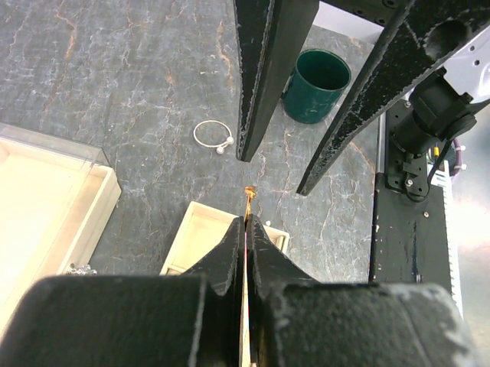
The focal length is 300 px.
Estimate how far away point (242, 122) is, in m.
0.121
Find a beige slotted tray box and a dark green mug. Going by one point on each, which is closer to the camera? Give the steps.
Beige slotted tray box: at (60, 190), depth ≈ 34.4 cm
Dark green mug: at (329, 72), depth ≈ 48.2 cm
Comparison: 34.4 < 48.2
Closer to the camera: beige slotted tray box
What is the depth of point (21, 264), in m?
0.304
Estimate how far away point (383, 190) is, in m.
0.468
